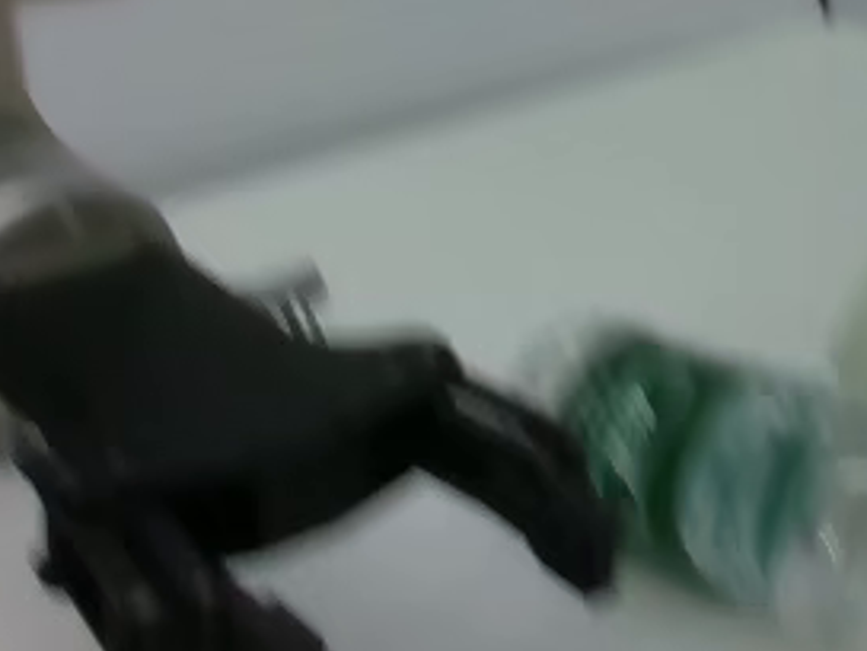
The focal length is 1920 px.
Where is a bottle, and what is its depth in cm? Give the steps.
Pixel: (779, 493)
Edge pixels: (754, 609), (844, 401)
Size in pixels = √((844 − 754)² + (609 − 401)²) = 227 px
True size ≈ 5.7 cm
Distance from the camera = focal length × true size / size in pixels = 1920 × 5.7 / 227 = 48.2 cm
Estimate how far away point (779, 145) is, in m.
0.849
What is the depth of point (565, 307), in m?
0.717
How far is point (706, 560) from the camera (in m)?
0.495
